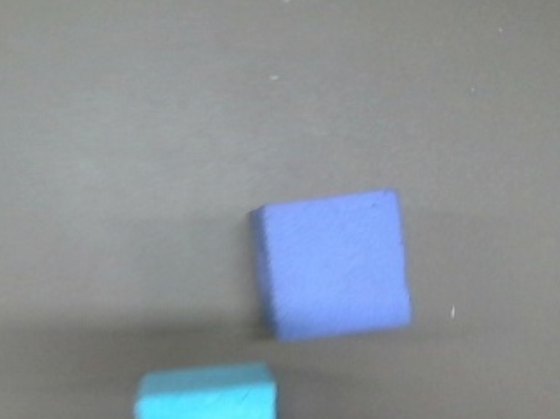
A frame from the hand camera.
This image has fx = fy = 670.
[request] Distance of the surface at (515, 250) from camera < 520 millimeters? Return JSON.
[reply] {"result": true}
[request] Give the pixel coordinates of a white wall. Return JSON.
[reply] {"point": null}
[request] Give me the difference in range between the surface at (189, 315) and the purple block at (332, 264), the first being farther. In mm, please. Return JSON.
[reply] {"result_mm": 50}
